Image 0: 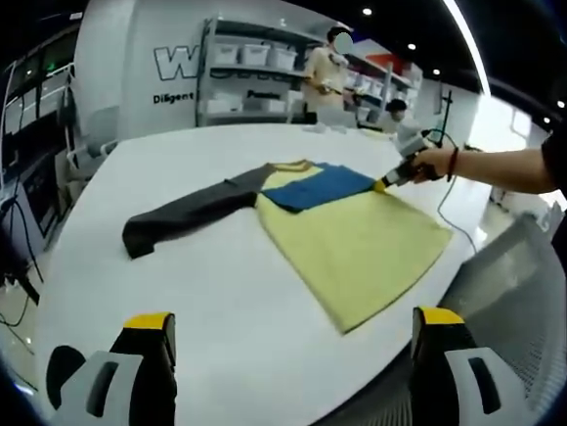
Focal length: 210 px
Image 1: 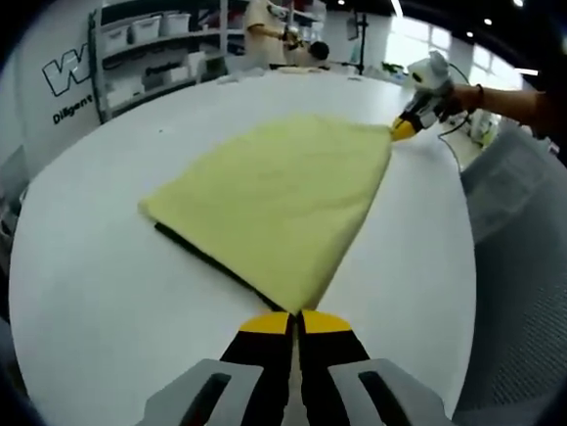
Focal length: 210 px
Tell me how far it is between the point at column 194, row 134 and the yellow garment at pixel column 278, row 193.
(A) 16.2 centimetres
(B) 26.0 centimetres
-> B
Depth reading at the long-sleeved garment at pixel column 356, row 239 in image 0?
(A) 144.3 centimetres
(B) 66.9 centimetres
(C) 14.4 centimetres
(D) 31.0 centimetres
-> D
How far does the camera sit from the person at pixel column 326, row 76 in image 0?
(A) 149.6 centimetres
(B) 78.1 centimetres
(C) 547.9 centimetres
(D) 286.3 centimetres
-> A
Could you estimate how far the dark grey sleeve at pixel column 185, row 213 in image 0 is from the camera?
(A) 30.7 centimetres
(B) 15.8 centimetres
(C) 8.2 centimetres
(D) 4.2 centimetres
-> A
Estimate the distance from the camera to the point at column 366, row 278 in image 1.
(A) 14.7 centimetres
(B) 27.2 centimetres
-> A
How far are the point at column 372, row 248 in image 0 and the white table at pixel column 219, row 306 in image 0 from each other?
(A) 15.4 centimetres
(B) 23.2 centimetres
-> B
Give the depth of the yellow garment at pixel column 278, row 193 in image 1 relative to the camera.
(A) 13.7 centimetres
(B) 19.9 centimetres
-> B
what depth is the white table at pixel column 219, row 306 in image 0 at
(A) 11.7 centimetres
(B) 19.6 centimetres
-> B
